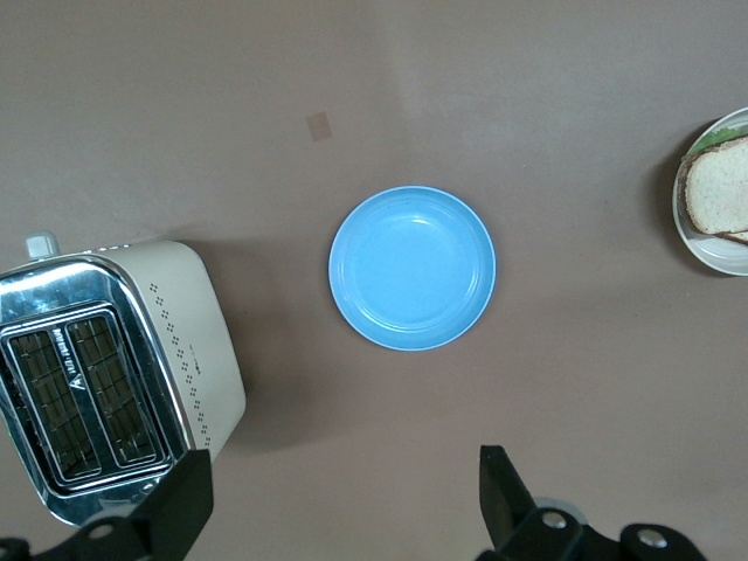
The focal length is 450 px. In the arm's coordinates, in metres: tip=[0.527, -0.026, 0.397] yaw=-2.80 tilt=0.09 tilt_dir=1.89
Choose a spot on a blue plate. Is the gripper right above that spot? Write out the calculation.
Blue plate: pixel (411, 256)
Where the gripper would land: (370, 277)
Offset right in the image: about 0.052 m
Offset up in the image: about 0.024 m
Image right, in the arm's axes = (cos(yaw), sin(yaw)) = (cos(-2.80), sin(-2.80)) = (-0.942, -0.335)
Image up, in the arm's axes = (-sin(yaw), cos(yaw)) = (0.335, -0.942)
Move = offset right * image right + offset up * image up = 0.052 * (-0.942, -0.335) + 0.024 * (0.335, -0.942) = (-0.041, -0.040) m
New position = tip + move = (0.527, -0.026) + (-0.041, -0.040) = (0.486, -0.066) m
Distance to move = sqrt((-0.041)^2 + (-0.040)^2) = 0.057 m
Lined up (within 0.02 m)? 0.057 >= 0.02, so no
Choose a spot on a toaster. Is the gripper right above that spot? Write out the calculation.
Toaster: pixel (120, 380)
Where the gripper would land: (370, 277)
Offset right in the image: about -0.234 m
Offset up in the image: about -0.071 m
Image right, in the arm's axes = (cos(yaw), sin(yaw)) = (cos(-2.80), sin(-2.80)) = (-0.942, -0.335)
Image up, in the arm's axes = (-sin(yaw), cos(yaw)) = (0.335, -0.942)
Move = offset right * image right + offset up * image up = -0.234 * (-0.942, -0.335) + (-0.071) * (0.335, -0.942) = (0.197, 0.145) m
New position = tip + move = (0.527, -0.026) + (0.197, 0.145) = (0.724, 0.119) m
Distance to move = sqrt(0.197^2 + 0.145^2) = 0.245 m
Lined up (within 0.02 m)? 0.245 >= 0.02, so no
